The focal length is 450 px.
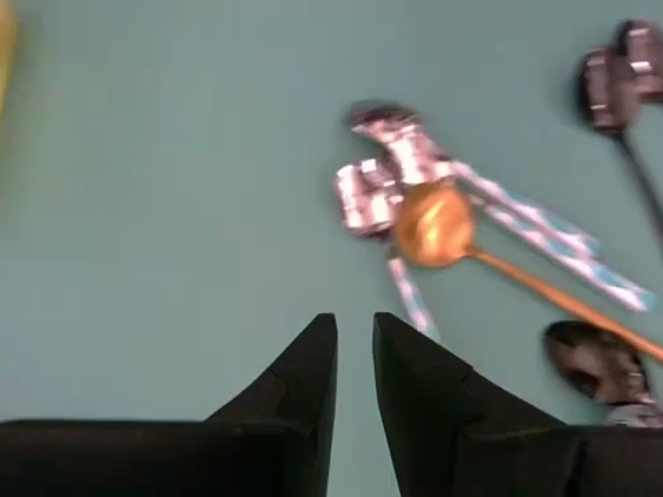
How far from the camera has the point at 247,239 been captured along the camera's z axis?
288 millimetres

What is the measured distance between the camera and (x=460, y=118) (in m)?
0.299

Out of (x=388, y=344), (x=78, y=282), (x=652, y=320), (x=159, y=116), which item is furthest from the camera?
(x=159, y=116)

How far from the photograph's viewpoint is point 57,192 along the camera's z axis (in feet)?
1.006

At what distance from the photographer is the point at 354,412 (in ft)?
0.838

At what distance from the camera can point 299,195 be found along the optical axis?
29.3cm

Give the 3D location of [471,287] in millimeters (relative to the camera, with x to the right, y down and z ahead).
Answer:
(83, 23, 269)

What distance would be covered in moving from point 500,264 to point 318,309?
111mm

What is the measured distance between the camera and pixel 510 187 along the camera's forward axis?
0.933 feet

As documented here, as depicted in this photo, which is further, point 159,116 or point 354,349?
point 159,116

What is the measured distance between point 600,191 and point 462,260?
9.6 cm

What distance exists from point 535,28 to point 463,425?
0.331 metres

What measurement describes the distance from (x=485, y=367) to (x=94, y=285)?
25.0 cm

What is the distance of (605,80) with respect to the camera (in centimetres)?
28.2

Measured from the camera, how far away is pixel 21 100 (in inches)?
12.94

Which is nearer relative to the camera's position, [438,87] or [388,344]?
[388,344]

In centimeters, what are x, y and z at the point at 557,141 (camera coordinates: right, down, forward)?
(14.3, -6.8, 29.0)
